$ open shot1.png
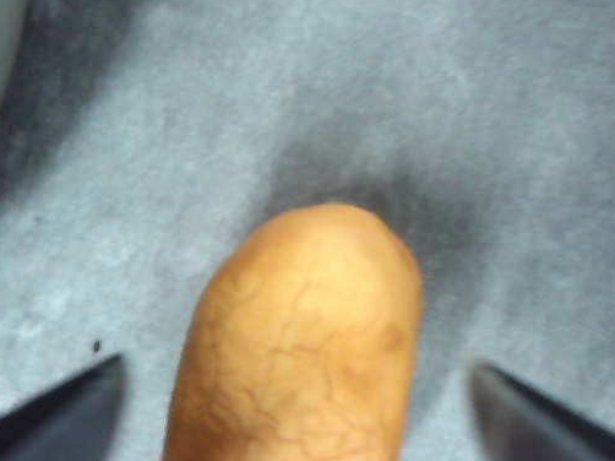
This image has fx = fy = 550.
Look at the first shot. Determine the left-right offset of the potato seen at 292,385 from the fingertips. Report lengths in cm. Left: 0.3 centimetres
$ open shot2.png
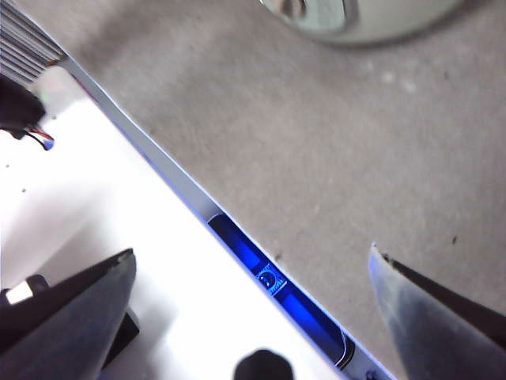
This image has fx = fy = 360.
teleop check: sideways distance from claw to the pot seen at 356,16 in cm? Right: 8.7 centimetres
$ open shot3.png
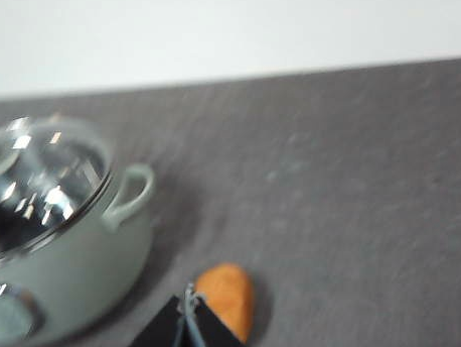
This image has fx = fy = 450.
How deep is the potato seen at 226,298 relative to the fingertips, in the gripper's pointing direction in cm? Roughly 22.3 centimetres
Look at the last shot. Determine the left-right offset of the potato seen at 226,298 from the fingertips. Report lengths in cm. Right: 3.2 centimetres
